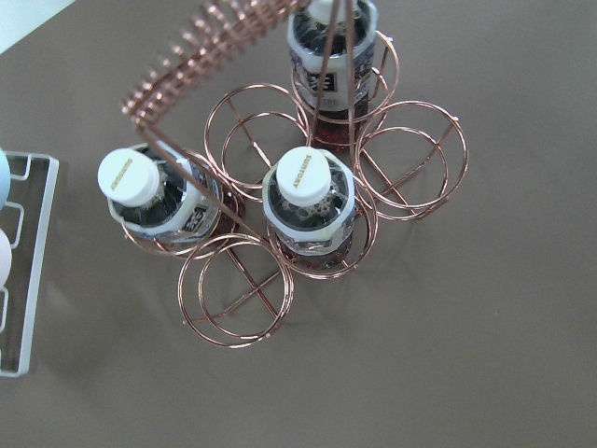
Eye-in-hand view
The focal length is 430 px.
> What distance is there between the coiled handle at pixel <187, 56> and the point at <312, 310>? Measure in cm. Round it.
Around 31 centimetres.
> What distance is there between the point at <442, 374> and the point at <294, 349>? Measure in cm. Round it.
Around 14 centimetres.
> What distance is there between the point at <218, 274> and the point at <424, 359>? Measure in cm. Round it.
Around 22 centimetres.
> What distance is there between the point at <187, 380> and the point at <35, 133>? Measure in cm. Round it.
Around 32 centimetres.
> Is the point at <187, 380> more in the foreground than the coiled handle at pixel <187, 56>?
No.
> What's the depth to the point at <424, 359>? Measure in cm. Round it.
Around 42 centimetres.
